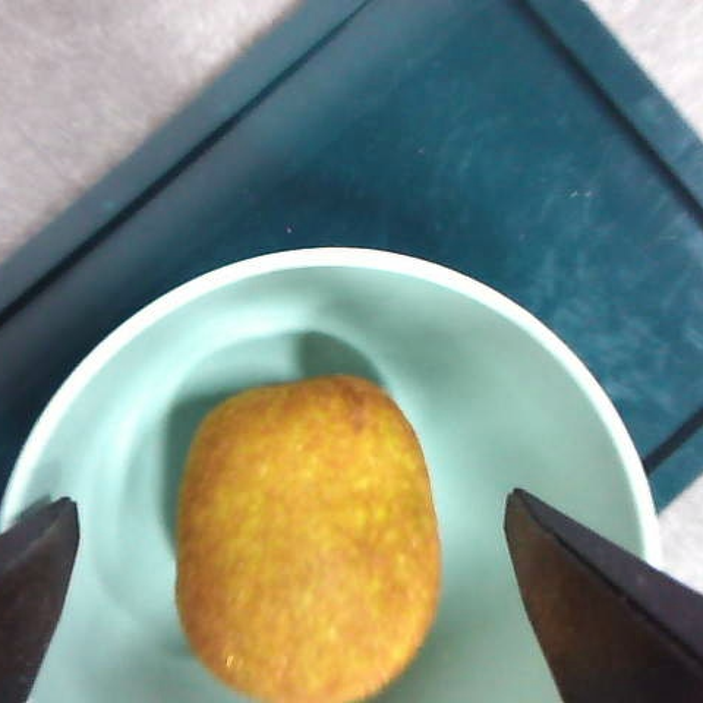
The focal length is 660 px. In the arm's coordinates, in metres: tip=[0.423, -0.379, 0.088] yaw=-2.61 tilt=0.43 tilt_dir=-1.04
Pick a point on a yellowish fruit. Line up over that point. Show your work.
Yellowish fruit: at (308, 535)
Going straight down, the gripper lands at: (300, 505)
Error right in the picture: about 0.001 m
Error up in the picture: about -0.005 m
Picture right, in the arm's axes = (cos(yaw), sin(yaw)) = (cos(-2.61), sin(-2.61)) = (-0.862, -0.507)
Picture up, in the arm's axes = (-sin(yaw), cos(yaw)) = (0.507, -0.862)
Move = error right * picture right + error up * picture up = 0.001 * (-0.862, -0.507) + (-0.005) * (0.507, -0.862) = (-0.003, 0.004) m
Target = tip + move = (0.423, -0.379) + (-0.003, 0.004) = (0.420, -0.375) m
Distance to move = sqrt((-0.003)^2 + 0.004^2) = 0.005 m
Lined up to begin with (within 0.02 m)? 0.005 < 0.02, so yes
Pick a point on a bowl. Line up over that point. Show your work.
Bowl: at (506, 381)
Going straight down, the gripper lands at: (300, 505)
Error right in the picture: about 0.046 m
Error up in the picture: about 0.024 m
Picture right, in the arm's axes = (cos(yaw), sin(yaw)) = (cos(-2.61), sin(-2.61)) = (-0.862, -0.507)
Picture up, in the arm's axes = (-sin(yaw), cos(yaw)) = (0.507, -0.862)
Move = error right * picture right + error up * picture up = 0.046 * (-0.862, -0.507) + 0.024 * (0.507, -0.862) = (-0.027, -0.044) m
Target = tip + move = (0.423, -0.379) + (-0.027, -0.044) = (0.396, -0.423) m
Distance to move = sqrt((-0.027)^2 + (-0.044)^2) = 0.052 m
Lined up to begin with (within 0.02 m)? 0.052 >= 0.02, so no
